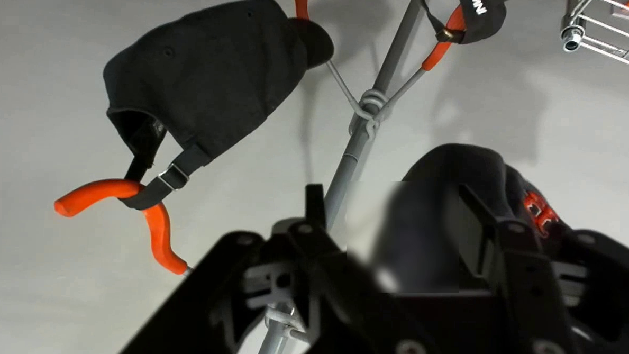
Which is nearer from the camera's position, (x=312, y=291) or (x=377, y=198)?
(x=312, y=291)

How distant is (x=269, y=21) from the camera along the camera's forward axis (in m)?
0.334

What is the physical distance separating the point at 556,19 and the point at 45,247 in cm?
133.6

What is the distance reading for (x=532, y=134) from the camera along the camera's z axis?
85.4 centimetres

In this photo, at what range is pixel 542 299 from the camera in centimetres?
8.5

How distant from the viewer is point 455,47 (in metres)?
0.995

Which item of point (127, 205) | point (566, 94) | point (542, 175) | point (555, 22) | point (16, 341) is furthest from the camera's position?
point (555, 22)

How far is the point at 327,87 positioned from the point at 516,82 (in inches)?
17.92

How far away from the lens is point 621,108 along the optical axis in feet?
2.923

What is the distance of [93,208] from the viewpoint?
2.556 feet

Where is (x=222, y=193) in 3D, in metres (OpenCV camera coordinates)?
(-0.185, 0.034, 0.788)

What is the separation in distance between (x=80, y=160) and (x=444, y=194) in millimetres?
872

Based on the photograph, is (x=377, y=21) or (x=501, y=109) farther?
(x=377, y=21)

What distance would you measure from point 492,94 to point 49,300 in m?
1.005

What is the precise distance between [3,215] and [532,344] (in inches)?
37.82

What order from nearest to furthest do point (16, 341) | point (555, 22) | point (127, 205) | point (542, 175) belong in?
point (127, 205), point (16, 341), point (542, 175), point (555, 22)

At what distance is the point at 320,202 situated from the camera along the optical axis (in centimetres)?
15.0

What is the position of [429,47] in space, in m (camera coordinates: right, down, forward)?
(0.301, -0.340, 1.012)

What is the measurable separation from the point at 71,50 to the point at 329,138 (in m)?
0.726

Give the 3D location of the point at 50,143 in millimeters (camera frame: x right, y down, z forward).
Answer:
(-582, -74, 861)

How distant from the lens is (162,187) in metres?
0.313

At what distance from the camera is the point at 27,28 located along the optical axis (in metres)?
1.053
